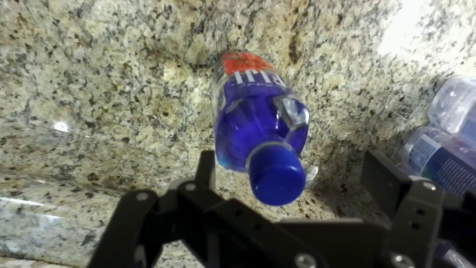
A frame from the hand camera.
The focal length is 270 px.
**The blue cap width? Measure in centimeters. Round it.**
Around 3 centimeters, I'd say.

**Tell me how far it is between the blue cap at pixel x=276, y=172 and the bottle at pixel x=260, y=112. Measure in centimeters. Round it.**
Close to 5 centimeters.

